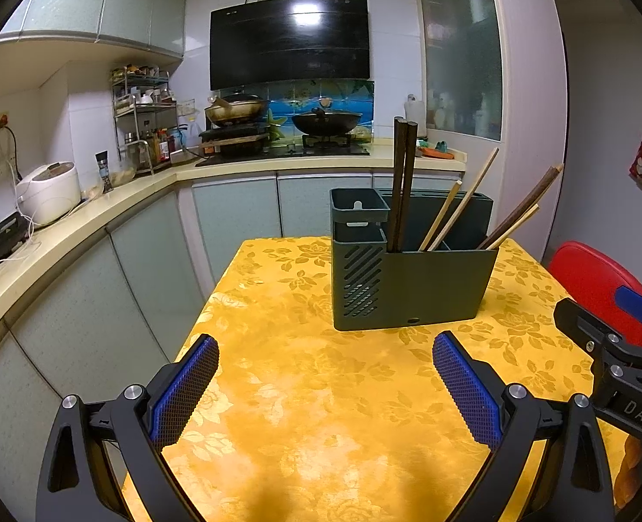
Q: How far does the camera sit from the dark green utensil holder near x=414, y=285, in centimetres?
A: 30.0 cm.
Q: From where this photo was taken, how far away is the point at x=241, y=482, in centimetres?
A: 16.5 cm.
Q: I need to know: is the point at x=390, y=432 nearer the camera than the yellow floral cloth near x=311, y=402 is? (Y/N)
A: Y.
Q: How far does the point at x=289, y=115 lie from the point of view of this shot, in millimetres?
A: 1332 mm.
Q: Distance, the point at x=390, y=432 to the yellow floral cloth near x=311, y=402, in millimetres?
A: 85 mm.
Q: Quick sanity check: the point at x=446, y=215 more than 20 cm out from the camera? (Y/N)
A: Y.
